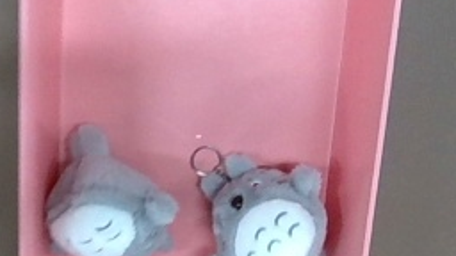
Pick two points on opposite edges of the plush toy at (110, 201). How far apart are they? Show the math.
True size: about 8.9 cm
Edges: (57, 182), (169, 223)
Size in the image = sqrt((169 - 57)^2 + (223 - 182)^2) = 119 px
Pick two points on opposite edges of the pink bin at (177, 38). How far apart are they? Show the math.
True size: about 24.2 cm
Edges: (20, 147), (377, 167)
Size in the image = sqrt((377 - 20)^2 + (167 - 147)^2) = 358 px
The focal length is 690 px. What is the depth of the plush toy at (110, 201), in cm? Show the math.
Depth = focal length * true size / size in the image = 690 * 8.9 / 119 = 51.6 cm
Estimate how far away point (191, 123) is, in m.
0.56
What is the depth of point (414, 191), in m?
0.57
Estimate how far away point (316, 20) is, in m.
0.54
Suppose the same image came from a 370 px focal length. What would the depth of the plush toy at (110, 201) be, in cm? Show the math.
Depth = focal length * true size / size in the image = 370 * 8.9 / 119 = 27.7 cm
